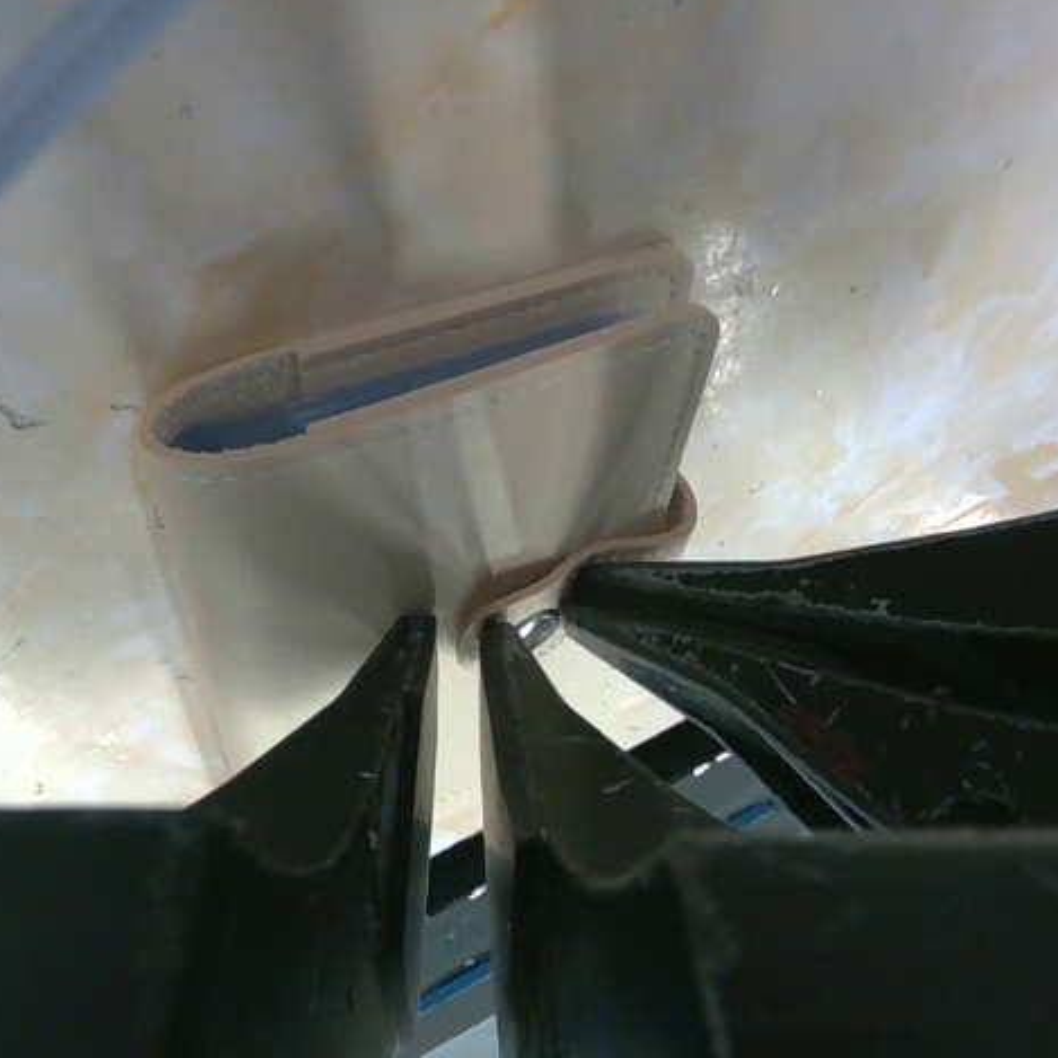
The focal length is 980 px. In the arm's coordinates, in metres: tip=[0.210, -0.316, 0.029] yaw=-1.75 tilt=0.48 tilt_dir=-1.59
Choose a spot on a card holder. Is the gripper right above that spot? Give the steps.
Card holder: pixel (391, 470)
Where the gripper would land: (451, 643)
Offset right in the image: about -0.007 m
Offset up in the image: about 0.038 m
Image right, in the arm's axes = (cos(yaw), sin(yaw)) = (cos(-1.75), sin(-1.75)) = (-0.178, -0.984)
Image up, in the arm's axes = (-sin(yaw), cos(yaw)) = (0.984, -0.178)
Move = offset right * image right + offset up * image up = -0.007 * (-0.178, -0.984) + 0.038 * (0.984, -0.178) = (0.039, 0.000) m
Goal = tip + move = (0.210, -0.316) + (0.039, 0.000) = (0.249, -0.316) m
Length of the move = sqrt(0.039^2 + 0.000^2) = 0.039 m
Lined up (within 0.02 m)? 0.039 >= 0.02, so no
